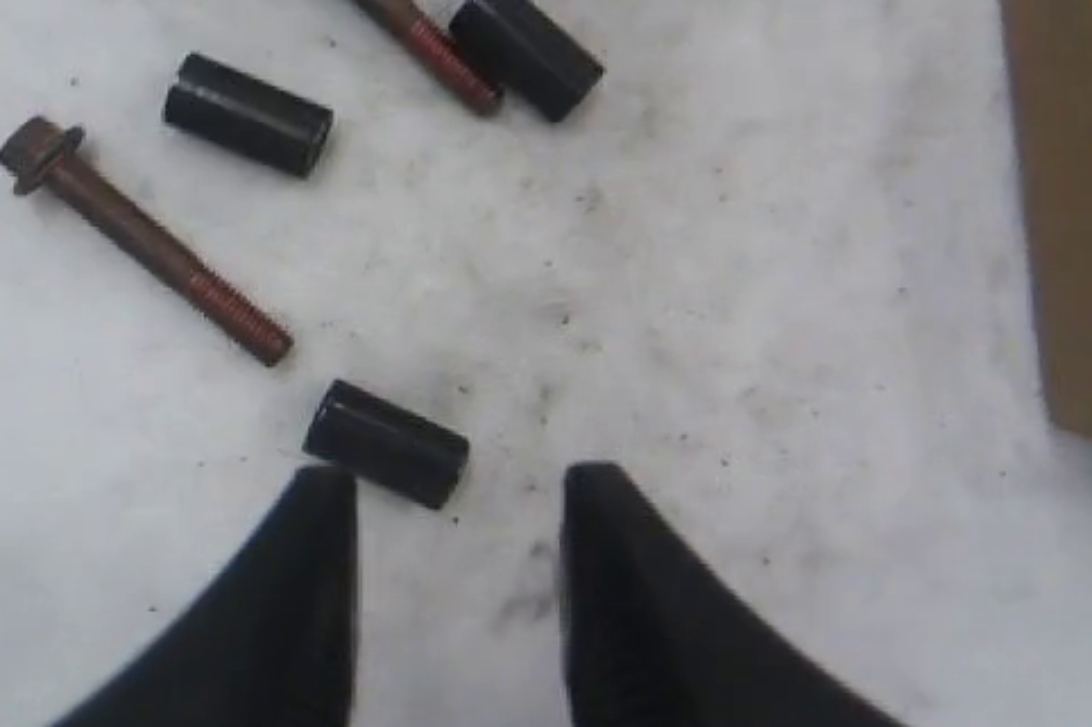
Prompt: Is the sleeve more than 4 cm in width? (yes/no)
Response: no

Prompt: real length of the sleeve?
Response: 3.5 cm end to end.

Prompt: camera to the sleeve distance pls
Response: It's roughly 23.9 cm from the lens.

